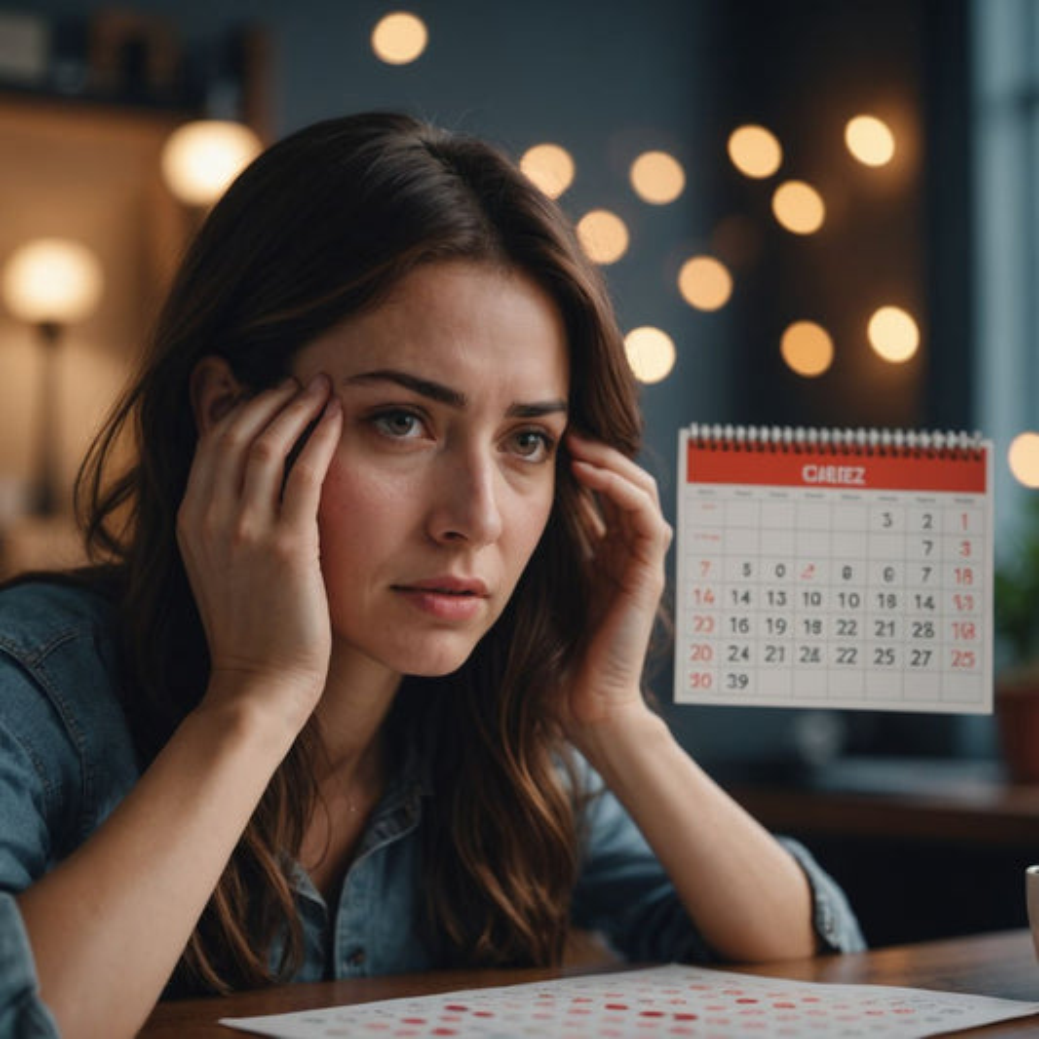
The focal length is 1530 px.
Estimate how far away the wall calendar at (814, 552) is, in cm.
128.5
